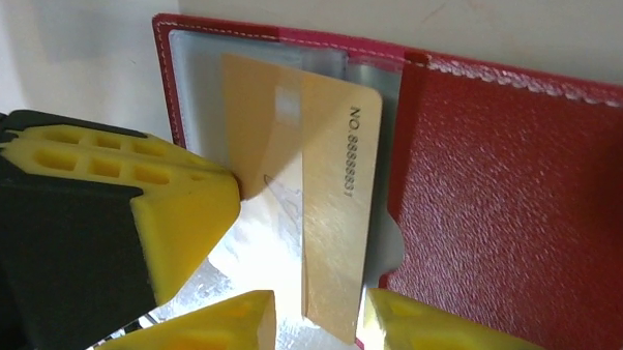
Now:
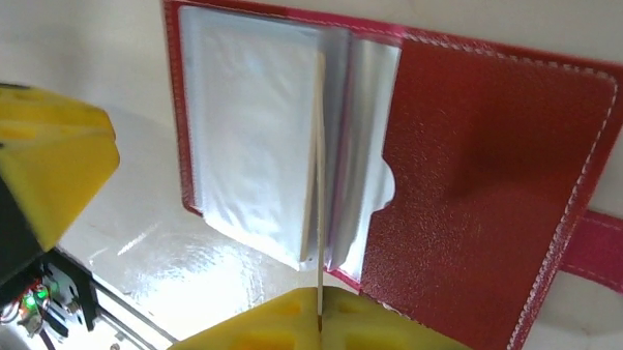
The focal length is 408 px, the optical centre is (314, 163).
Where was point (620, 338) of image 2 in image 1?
out of view
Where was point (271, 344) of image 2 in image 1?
on the gripper
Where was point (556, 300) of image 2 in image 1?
out of view
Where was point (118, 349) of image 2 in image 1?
out of view
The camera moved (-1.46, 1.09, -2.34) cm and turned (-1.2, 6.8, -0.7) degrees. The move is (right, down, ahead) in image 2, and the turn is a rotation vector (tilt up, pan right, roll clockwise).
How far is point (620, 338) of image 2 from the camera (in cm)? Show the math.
Match in image 1: out of view, so can't triangulate
Depth by eye ≈ 12.0 cm
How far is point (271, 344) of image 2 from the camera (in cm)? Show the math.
Match in image 1: it moves with the camera, so can't triangulate
Depth by eye ≈ 7.1 cm
